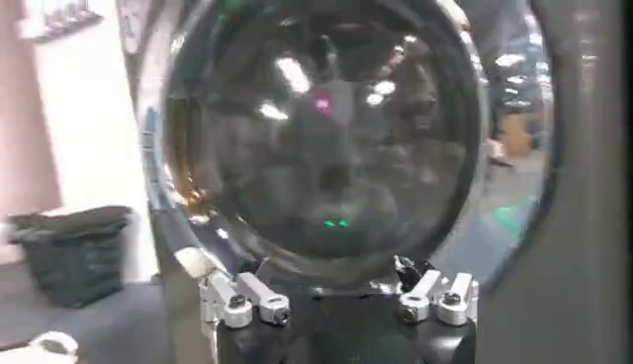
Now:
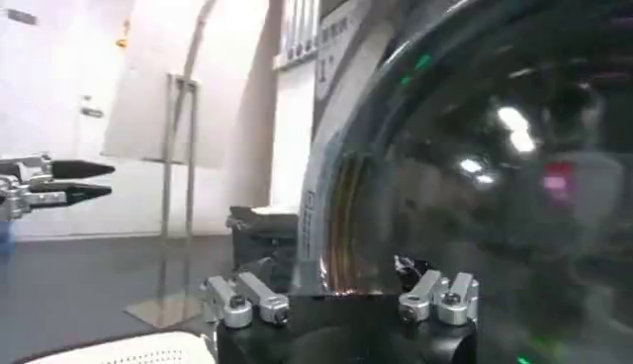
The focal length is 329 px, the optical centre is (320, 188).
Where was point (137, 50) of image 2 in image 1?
out of view
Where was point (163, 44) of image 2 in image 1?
out of view
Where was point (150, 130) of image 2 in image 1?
out of view
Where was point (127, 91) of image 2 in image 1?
out of view
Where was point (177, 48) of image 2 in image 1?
out of view
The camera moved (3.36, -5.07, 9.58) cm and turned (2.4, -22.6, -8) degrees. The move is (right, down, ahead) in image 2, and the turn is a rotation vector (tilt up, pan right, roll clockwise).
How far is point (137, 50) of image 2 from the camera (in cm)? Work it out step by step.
Match in image 1: out of view, so can't triangulate
Depth by eye ≈ 131.0 cm
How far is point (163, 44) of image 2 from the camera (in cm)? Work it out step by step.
Match in image 1: out of view, so can't triangulate
Depth by eye ≈ 137.2 cm
